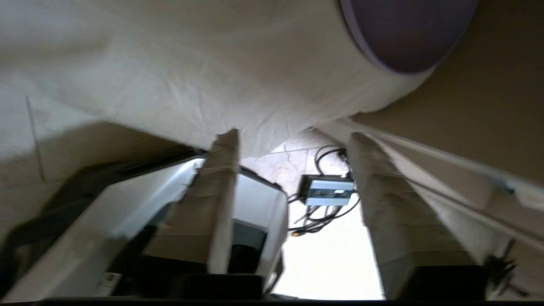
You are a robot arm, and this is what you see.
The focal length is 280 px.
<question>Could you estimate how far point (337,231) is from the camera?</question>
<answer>1.119 m.</answer>
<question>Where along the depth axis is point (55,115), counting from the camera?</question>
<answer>0.532 m.</answer>
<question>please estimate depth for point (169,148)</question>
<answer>0.666 m.</answer>
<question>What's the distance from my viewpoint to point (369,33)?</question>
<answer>0.249 m.</answer>
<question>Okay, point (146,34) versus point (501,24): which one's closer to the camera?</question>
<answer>Point (146,34).</answer>
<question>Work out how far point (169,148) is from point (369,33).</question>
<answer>0.543 m.</answer>
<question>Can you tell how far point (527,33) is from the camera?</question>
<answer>0.281 m.</answer>
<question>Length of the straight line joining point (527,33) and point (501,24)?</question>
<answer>0.029 m.</answer>
